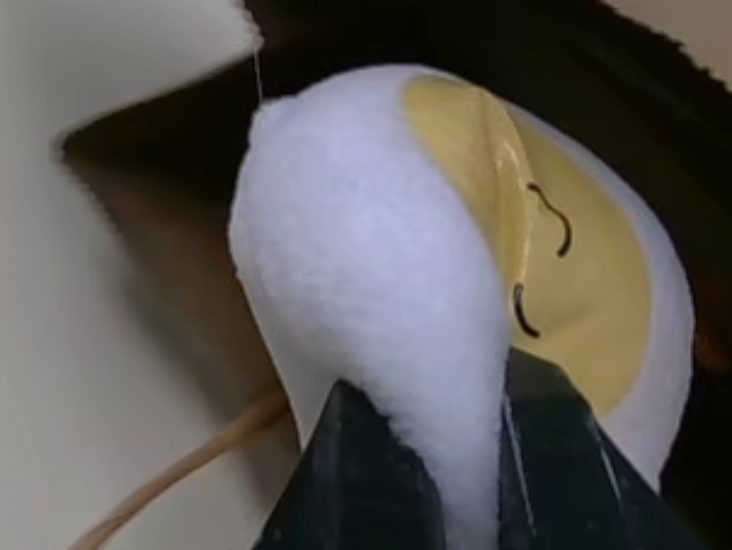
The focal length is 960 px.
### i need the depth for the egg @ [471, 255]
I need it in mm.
84 mm

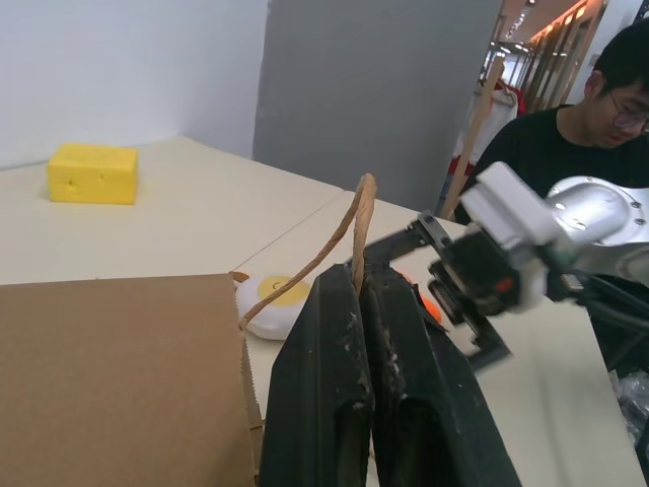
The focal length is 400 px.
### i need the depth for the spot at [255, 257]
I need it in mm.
457 mm

